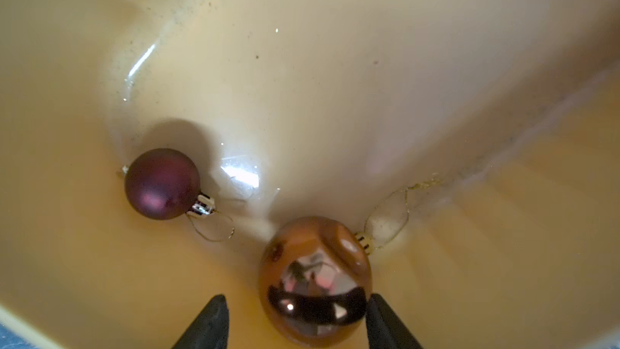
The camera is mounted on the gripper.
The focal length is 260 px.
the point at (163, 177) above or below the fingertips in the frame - above
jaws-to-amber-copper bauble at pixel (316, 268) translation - 0.006 m right, 0.018 m up, 0.005 m forward
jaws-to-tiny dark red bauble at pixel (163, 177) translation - 0.059 m left, 0.036 m up, 0.035 m forward
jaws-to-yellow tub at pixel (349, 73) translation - 0.020 m right, 0.073 m up, 0.049 m forward
